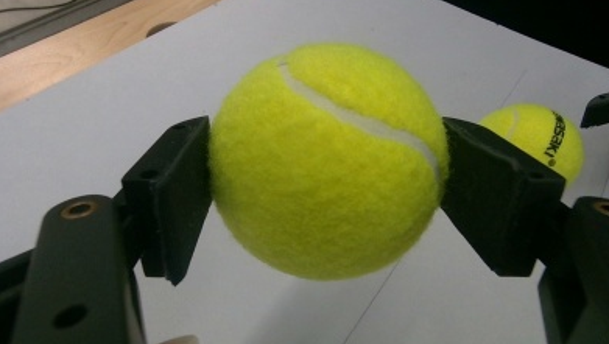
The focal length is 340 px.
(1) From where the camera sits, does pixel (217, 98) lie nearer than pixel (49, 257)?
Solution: nope
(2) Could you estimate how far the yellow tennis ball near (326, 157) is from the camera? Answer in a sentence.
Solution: The depth of the yellow tennis ball near (326, 157) is 64 mm.
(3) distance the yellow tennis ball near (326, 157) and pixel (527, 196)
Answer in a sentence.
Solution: The yellow tennis ball near (326, 157) and pixel (527, 196) are 47 mm apart.
